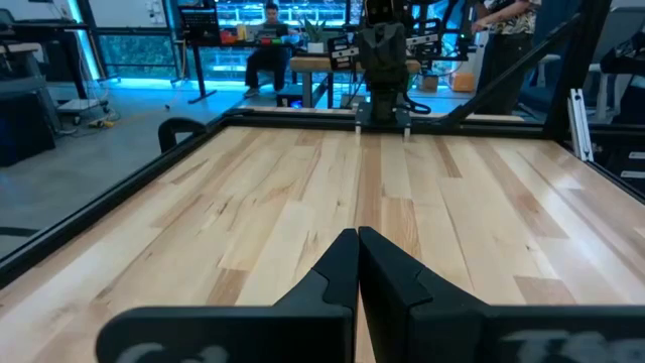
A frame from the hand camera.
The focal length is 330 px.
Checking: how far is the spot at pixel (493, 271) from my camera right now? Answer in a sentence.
The spot at pixel (493, 271) is at a depth of 0.334 metres.
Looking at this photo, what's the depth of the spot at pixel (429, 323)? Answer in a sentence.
The estimated depth of the spot at pixel (429, 323) from the camera is 0.050 metres.
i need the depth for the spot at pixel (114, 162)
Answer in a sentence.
The spot at pixel (114, 162) lies at roughly 2.637 metres from the camera.
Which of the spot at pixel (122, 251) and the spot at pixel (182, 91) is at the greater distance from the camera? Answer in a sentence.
Of the spot at pixel (122, 251) and the spot at pixel (182, 91), the camera is farther from the spot at pixel (182, 91).
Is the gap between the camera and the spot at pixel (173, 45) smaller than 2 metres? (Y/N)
N
